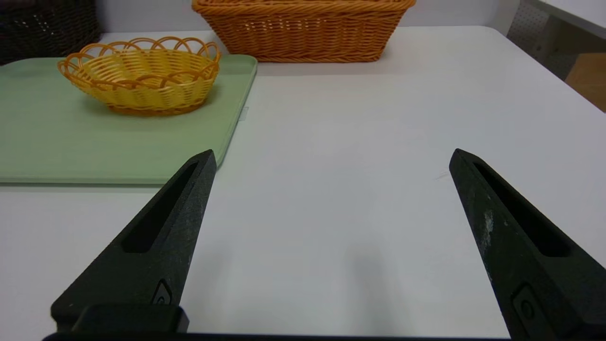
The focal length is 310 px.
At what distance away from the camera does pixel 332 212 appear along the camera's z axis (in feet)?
0.79

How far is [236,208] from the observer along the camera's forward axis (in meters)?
0.25

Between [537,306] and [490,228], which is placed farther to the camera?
[490,228]

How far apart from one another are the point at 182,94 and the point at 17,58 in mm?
346

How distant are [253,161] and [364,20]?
0.24 metres

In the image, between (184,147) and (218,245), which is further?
(184,147)

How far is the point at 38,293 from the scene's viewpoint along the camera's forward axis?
0.20 m

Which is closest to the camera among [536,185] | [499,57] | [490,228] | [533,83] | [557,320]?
[557,320]

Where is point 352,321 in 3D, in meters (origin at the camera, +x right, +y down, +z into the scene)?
(0.028, 0.087, 0.179)

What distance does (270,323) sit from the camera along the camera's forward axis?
0.18 meters

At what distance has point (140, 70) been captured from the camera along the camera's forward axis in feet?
1.28

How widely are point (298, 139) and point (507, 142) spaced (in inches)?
8.15

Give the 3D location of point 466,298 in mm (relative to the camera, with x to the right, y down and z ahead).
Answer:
(99, 77, 187)

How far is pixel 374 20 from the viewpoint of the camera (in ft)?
1.27

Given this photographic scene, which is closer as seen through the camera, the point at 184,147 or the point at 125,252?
the point at 125,252

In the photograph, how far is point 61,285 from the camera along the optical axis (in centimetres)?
20.1

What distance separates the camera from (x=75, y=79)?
1.053 feet

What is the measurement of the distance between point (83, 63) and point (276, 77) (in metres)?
0.24

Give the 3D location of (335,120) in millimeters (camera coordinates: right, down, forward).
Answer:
(33, -57, 337)

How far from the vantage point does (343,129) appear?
32.4 cm

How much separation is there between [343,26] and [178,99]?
227 millimetres

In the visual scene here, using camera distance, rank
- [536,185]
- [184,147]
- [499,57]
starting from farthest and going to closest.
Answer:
[499,57], [184,147], [536,185]

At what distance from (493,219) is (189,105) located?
1.082 ft
